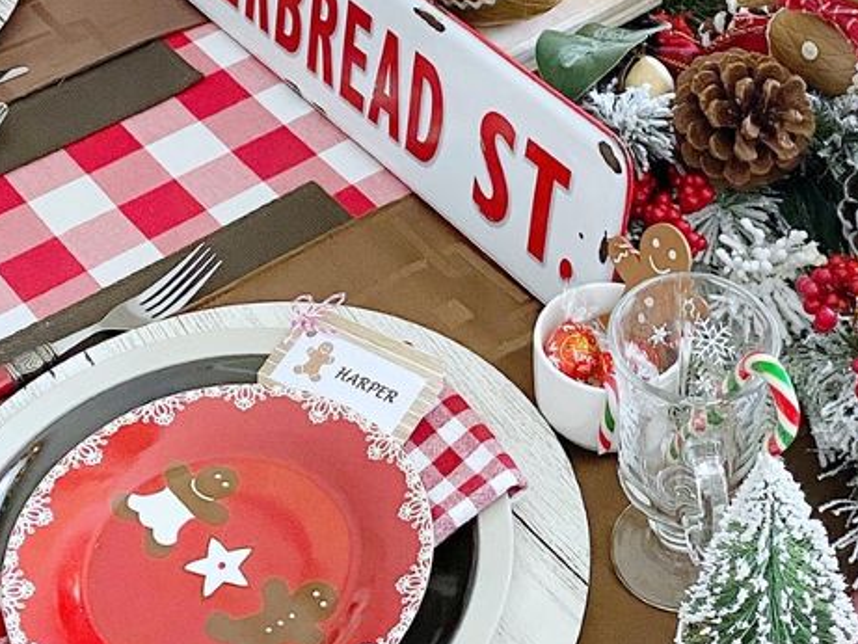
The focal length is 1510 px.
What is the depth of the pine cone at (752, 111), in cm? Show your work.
Edge pixels: (672, 120), (815, 120)
True size ≈ 7.8 cm
Size in pixels = 815 - 672 = 143 px
Depth = focal length · true size / size in pixels = 1510 · 7.8 / 143 = 82.4 cm
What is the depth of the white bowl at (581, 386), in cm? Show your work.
Edge pixels: (596, 282), (584, 450)
True size ≈ 8.8 cm
Size in pixels = √((596 - 584)² + (450 - 282)²) = 168 px
Depth = focal length · true size / size in pixels = 1510 · 8.8 / 168 = 79.1 cm
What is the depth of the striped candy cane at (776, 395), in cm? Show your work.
Edge pixels: (751, 353), (791, 446)
True size ≈ 4.4 cm
Size in pixels = √((791 - 751)² + (446 - 353)²) = 101 px
Depth = focal length · true size / size in pixels = 1510 · 4.4 / 101 = 65.8 cm
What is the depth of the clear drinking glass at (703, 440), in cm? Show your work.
Edge pixels: (676, 273), (676, 612)
True size ≈ 16.2 cm
Size in pixels = 612 - 273 = 339 px
Depth = focal length · true size / size in pixels = 1510 · 16.2 / 339 = 72.2 cm
